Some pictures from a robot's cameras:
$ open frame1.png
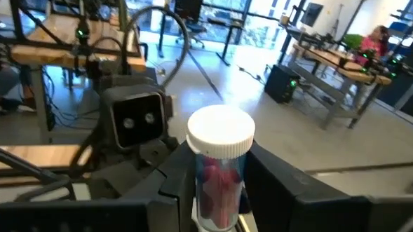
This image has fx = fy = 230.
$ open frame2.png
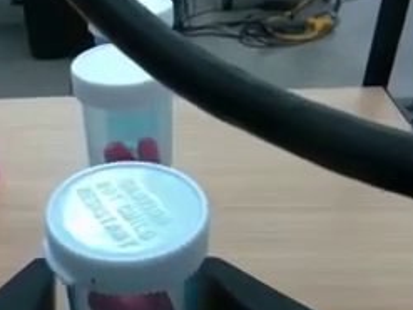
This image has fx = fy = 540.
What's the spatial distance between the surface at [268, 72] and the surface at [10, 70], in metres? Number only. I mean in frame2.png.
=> 1.14
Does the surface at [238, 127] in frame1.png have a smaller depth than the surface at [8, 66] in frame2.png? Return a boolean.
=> True
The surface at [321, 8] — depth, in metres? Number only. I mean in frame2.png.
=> 3.00
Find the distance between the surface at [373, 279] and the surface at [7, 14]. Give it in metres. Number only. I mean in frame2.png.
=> 3.27
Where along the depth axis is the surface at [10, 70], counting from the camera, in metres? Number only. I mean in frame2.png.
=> 2.42
